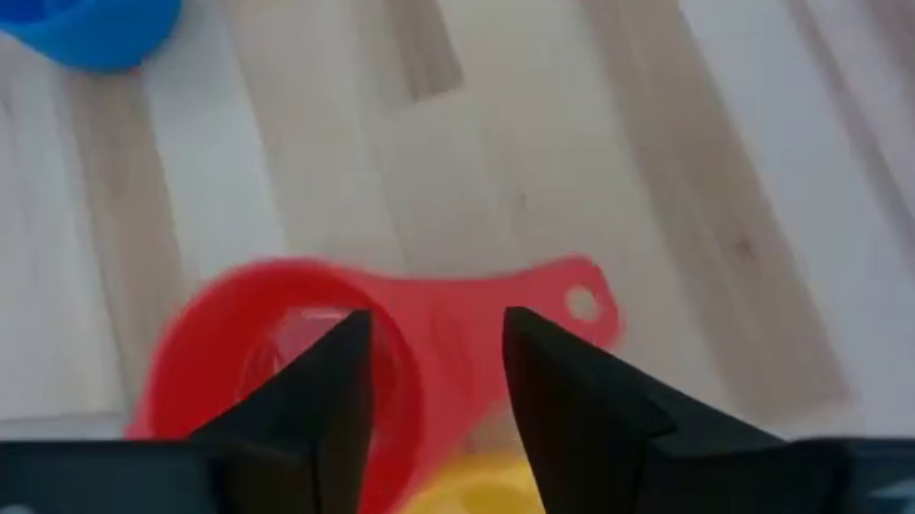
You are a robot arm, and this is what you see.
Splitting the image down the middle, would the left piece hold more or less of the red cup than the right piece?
more
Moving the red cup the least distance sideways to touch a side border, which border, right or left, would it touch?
left
